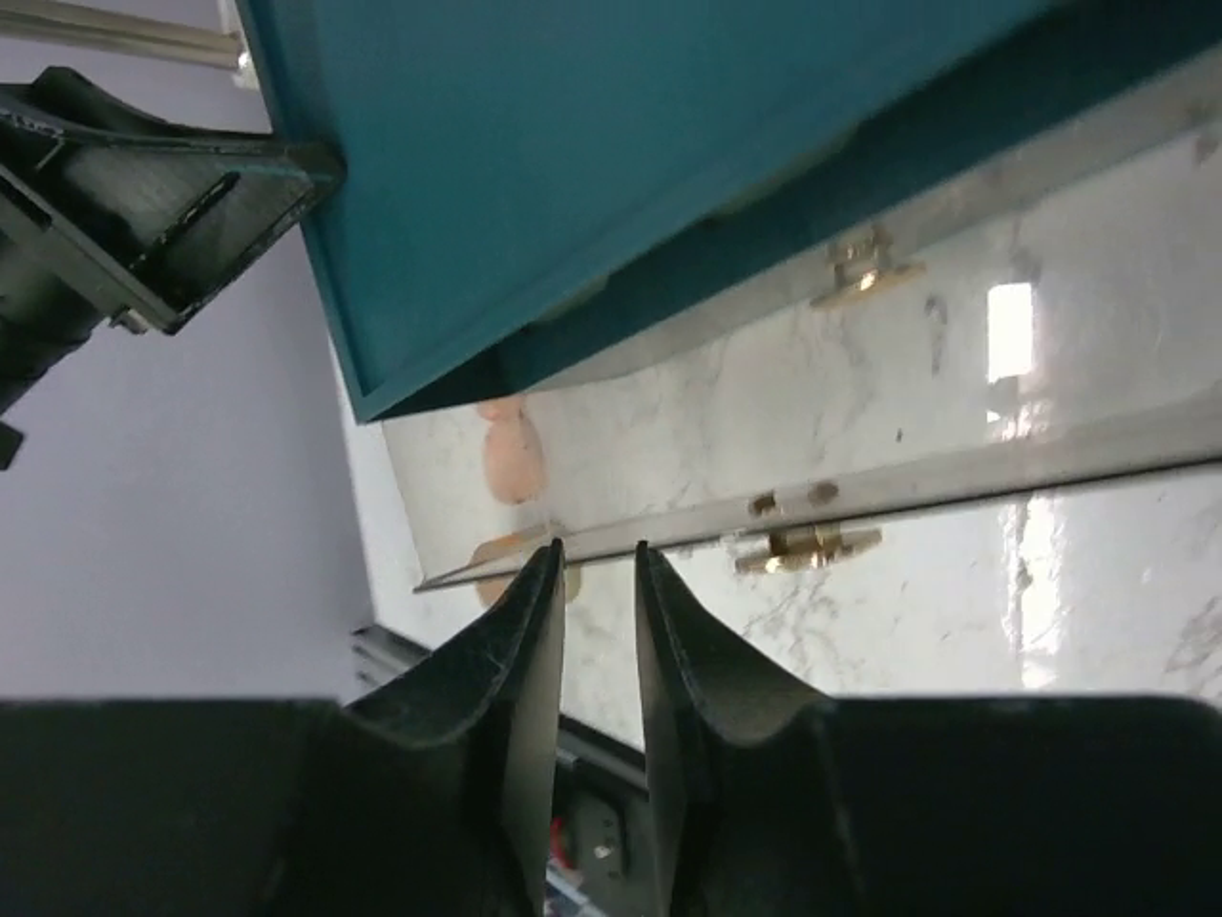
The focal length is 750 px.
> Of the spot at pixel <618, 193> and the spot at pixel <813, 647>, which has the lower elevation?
the spot at pixel <813, 647>
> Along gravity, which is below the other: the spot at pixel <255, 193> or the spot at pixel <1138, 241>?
the spot at pixel <1138, 241>
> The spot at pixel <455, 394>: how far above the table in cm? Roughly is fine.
12cm
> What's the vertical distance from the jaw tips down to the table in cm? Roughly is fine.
20cm
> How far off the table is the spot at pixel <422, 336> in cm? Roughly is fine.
16cm
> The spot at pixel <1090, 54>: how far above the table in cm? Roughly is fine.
9cm
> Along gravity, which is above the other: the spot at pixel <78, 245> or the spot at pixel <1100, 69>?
the spot at pixel <78, 245>
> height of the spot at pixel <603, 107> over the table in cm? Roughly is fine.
16cm
